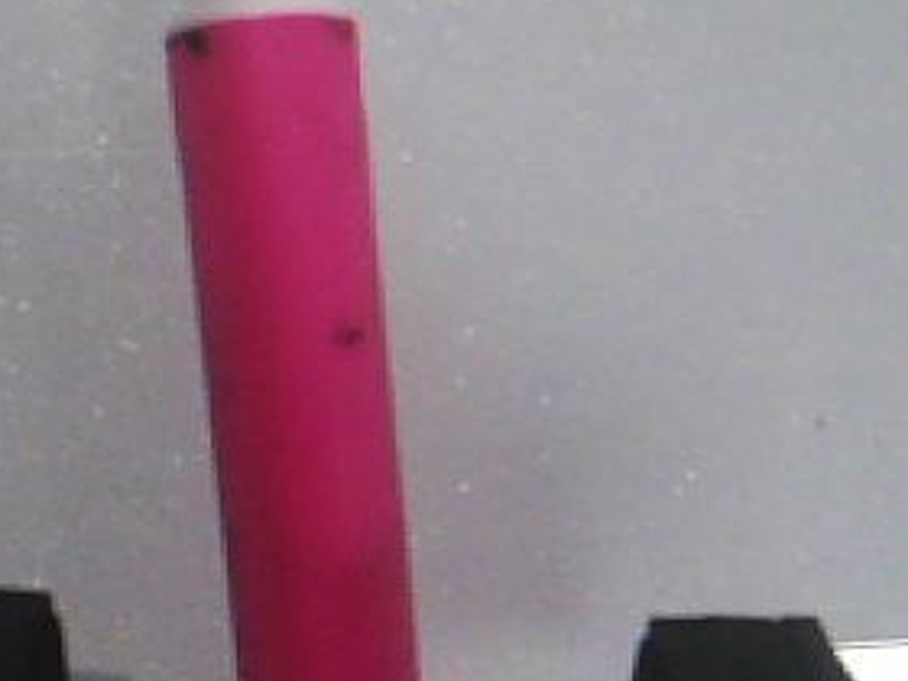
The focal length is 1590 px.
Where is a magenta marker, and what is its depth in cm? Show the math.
Location: (264, 66)
Opposite edges: (230, 588), (407, 571)
Apparent size = √((407 − 230)² + (588 − 571)²) = 178 px
Physical size ≈ 1.5 cm
Distance from the camera = focal length × physical size ÷ apparent size = 1590 × 1.5 ÷ 178 = 13.4 cm
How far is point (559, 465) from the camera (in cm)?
14.4
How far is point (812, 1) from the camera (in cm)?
14.2
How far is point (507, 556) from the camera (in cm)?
14.4
